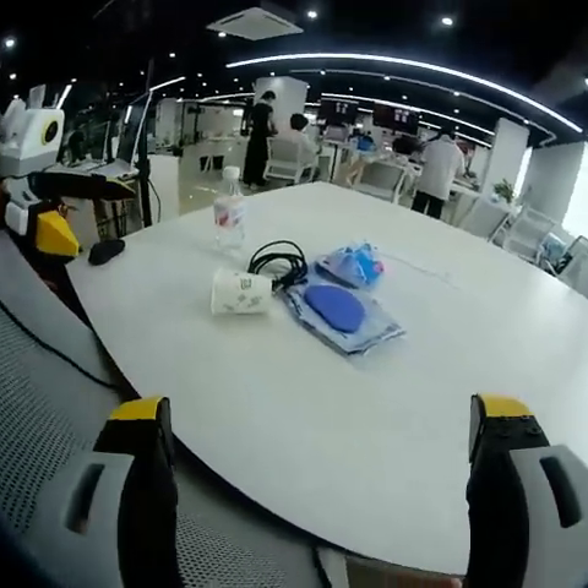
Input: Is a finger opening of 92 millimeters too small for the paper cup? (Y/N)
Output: N
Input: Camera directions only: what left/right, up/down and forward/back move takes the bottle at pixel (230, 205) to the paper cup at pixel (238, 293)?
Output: 57 millimeters to the right; 165 millimeters down; 113 millimeters back
